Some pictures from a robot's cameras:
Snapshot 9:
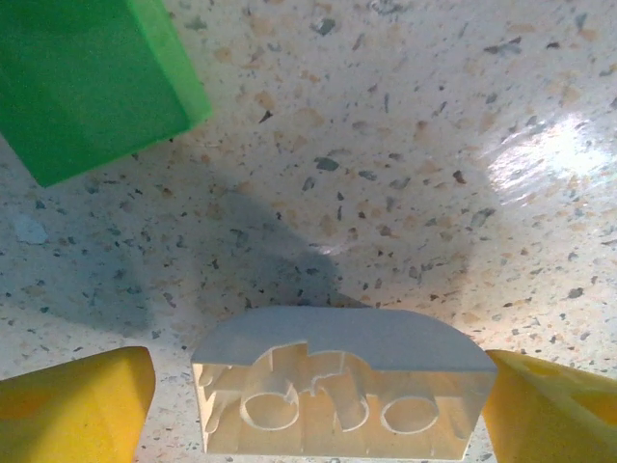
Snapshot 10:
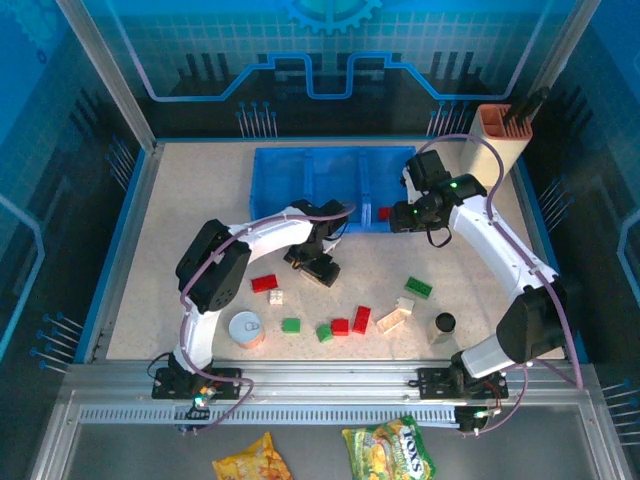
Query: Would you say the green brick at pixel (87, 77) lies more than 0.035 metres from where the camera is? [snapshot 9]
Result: yes
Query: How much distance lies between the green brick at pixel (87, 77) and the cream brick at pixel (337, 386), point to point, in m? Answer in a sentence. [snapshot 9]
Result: In the real scene, the green brick at pixel (87, 77) and the cream brick at pixel (337, 386) are separated by 0.078 metres, point to point.
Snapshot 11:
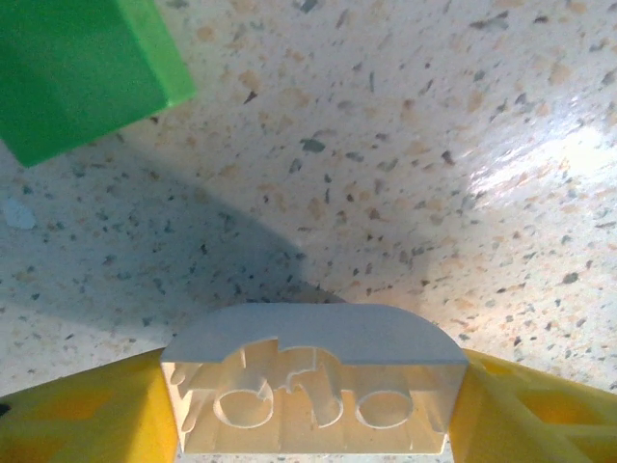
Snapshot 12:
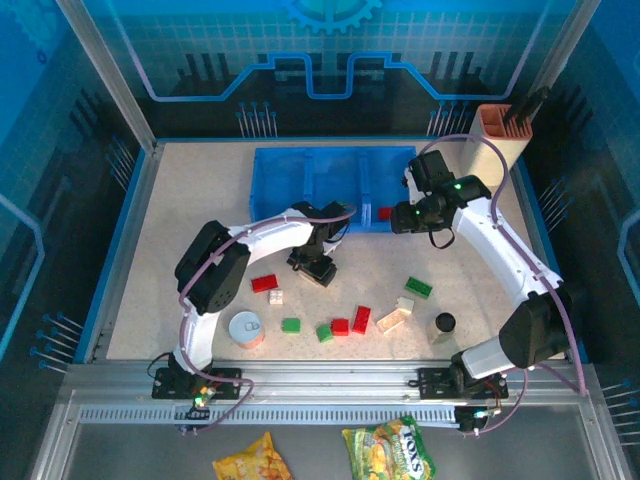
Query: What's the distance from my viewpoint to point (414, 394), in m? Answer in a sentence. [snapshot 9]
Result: Seen from the camera, point (414, 394) lies at a depth of 0.081 metres.
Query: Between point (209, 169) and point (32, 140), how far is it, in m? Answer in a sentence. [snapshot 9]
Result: The actual distance between point (32, 140) and point (209, 169) is close to 0.032 metres.
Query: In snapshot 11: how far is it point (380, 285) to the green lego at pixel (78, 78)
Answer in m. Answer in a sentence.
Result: In the real scene, point (380, 285) and the green lego at pixel (78, 78) are separated by 0.077 metres, point to point.
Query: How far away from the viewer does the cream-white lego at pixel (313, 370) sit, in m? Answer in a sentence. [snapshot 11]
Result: The cream-white lego at pixel (313, 370) sits 0.083 metres from the camera.
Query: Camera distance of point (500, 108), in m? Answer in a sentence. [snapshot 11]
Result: In camera coordinates, point (500, 108) has a depth of 0.076 metres.
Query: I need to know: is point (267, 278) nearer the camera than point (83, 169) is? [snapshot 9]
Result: no
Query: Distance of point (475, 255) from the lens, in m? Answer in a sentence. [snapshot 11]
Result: Judging by eye, point (475, 255) is 0.092 metres from the camera.
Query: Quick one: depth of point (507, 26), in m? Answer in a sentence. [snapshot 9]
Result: Measured from the camera, point (507, 26) is 0.069 metres away.
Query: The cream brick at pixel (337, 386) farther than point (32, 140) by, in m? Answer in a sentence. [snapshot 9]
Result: Behind point (32, 140), at a greater camera distance, sits the cream brick at pixel (337, 386), by 0.021 metres.
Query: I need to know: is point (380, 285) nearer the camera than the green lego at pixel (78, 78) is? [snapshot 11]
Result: no
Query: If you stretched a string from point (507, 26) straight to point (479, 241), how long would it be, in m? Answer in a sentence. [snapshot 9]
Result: The actual distance between point (507, 26) and point (479, 241) is close to 0.046 metres.
